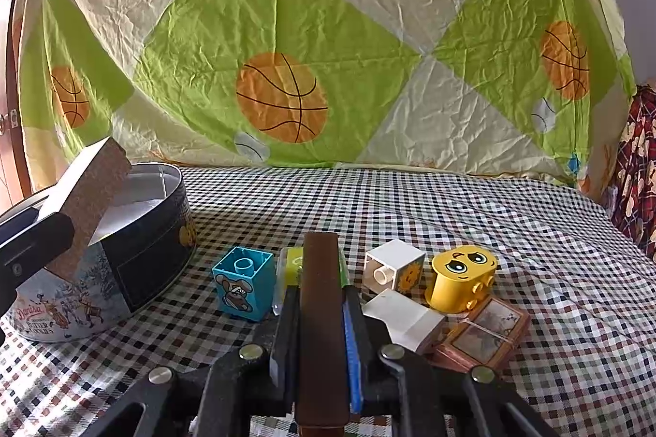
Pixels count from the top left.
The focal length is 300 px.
Prompt: Setting something down next to the yellow face block located at (465,269) but not between the brown bar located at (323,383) and the yellow face block located at (465,269), which side of the yellow face block located at (465,269) should it go, right or left? Format: JSON
Response: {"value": "right"}

Prompt: If tape were laid horizontally from the left edge of the picture, which would it reach using less tape, the yellow face block located at (465,269) or the brown bar? Format: JSON
Response: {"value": "the brown bar"}

Prompt: In OpenGL-style texture coordinates with v = 0 at the bottom of the image, which has the smaller v, the brown bar or the yellow face block located at (465,269)? Format: JSON
Response: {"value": "the brown bar"}

